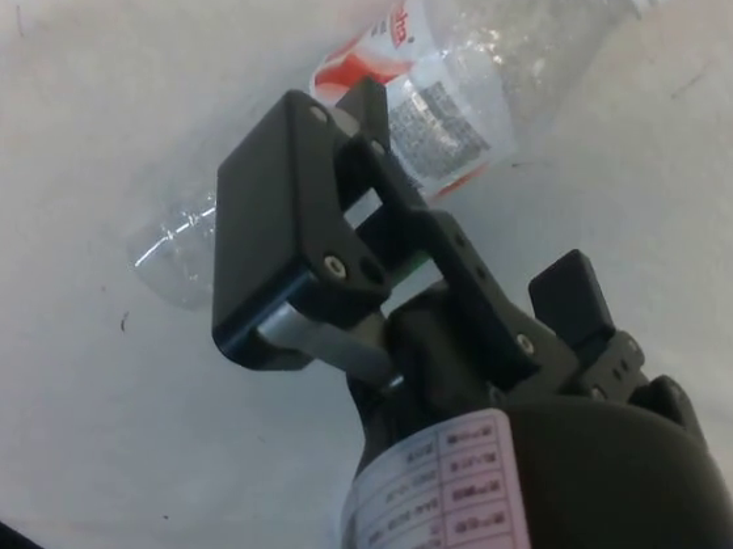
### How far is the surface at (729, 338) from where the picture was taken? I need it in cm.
42.7

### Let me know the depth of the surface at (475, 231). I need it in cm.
38.2

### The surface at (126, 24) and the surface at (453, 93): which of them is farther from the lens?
surface at (126, 24)

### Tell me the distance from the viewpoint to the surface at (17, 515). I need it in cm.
59.4

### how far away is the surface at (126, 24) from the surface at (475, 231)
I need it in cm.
17.7

